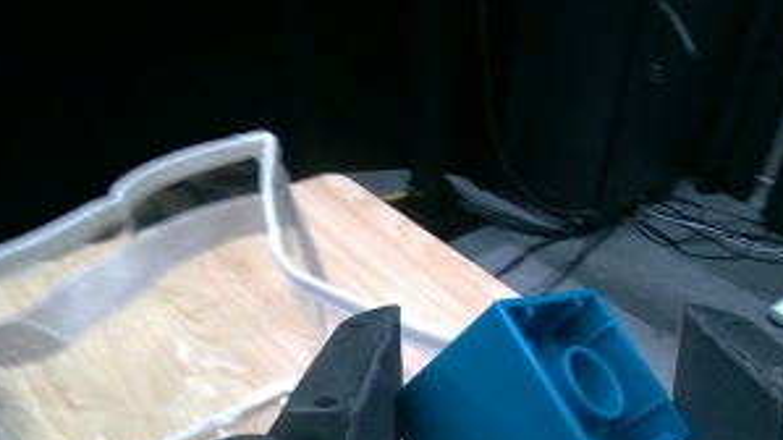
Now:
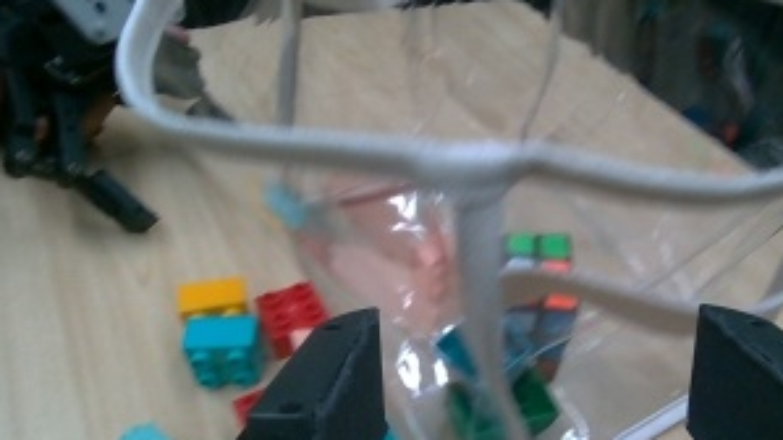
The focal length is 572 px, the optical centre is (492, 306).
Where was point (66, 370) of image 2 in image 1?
out of view
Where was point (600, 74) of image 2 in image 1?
[418, 244]
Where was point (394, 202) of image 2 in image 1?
out of view
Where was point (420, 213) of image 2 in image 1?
out of view
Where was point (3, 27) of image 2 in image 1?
out of view
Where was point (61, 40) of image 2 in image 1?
out of view
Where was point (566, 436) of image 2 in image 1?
out of view
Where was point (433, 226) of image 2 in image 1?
out of view
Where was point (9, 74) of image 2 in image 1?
out of view
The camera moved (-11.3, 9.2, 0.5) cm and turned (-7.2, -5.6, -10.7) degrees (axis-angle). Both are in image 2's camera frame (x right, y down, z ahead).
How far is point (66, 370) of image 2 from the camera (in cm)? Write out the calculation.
Same point in image 1: out of view, so can't triangulate
Depth by eye ~ 28.0 cm
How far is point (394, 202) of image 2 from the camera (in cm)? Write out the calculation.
Same point in image 1: out of view, so can't triangulate
Depth by eye ~ 40.0 cm
